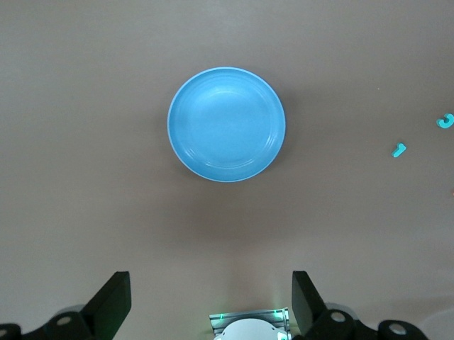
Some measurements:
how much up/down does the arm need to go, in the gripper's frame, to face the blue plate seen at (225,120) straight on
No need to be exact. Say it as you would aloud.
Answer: up twelve centimetres
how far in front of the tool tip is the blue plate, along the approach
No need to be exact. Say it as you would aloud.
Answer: thirty-two centimetres
